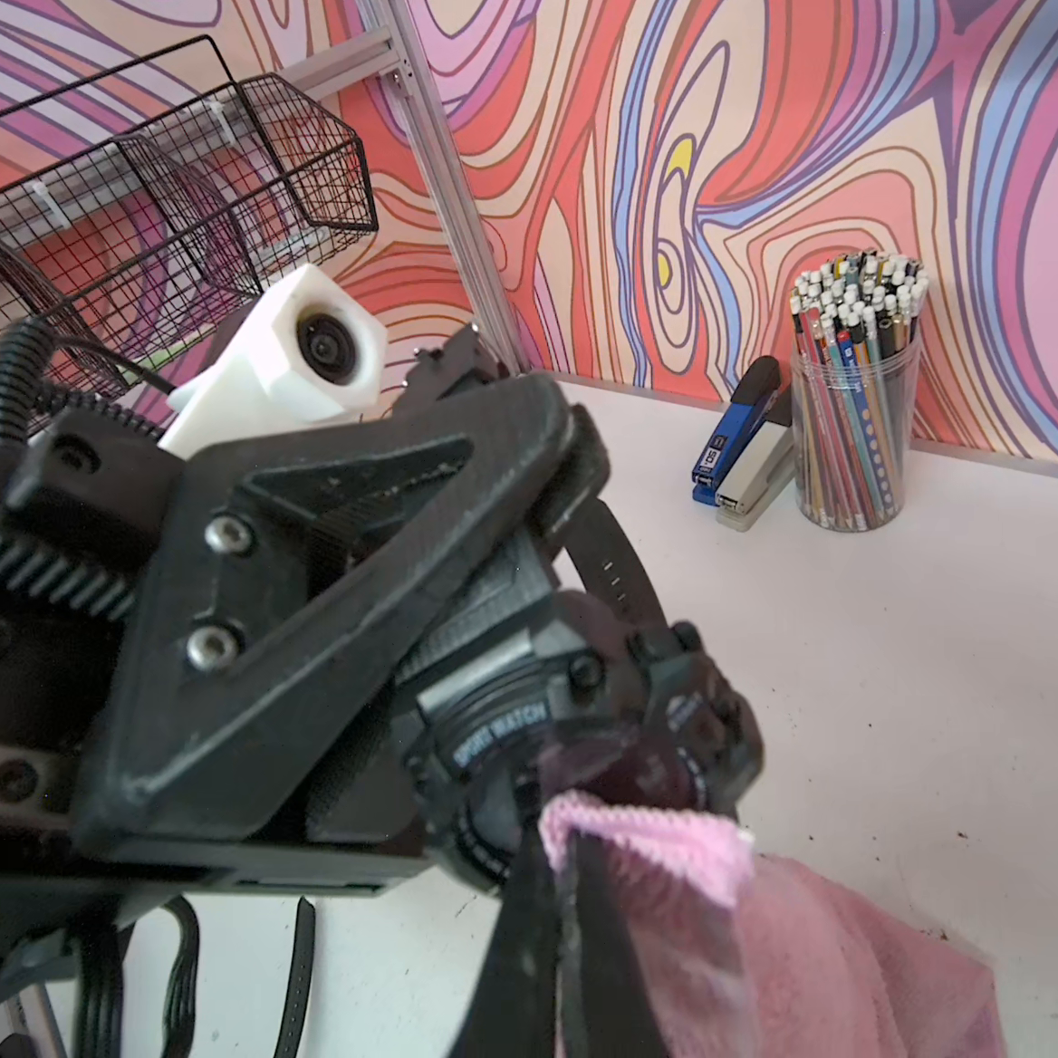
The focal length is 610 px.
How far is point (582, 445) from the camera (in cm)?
10.1
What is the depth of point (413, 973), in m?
0.373
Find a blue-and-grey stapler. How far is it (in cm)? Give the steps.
Pixel: (740, 445)
Opposite edges: (698, 502), (774, 358)
Size in pixels = √((774 − 698)² + (502 − 358)²) = 163 px
Physical size ≈ 15.5 cm
Distance from the camera = focal length × physical size / size in pixels = 610 × 15.5 / 163 = 58.0 cm
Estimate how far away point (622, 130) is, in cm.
57.8
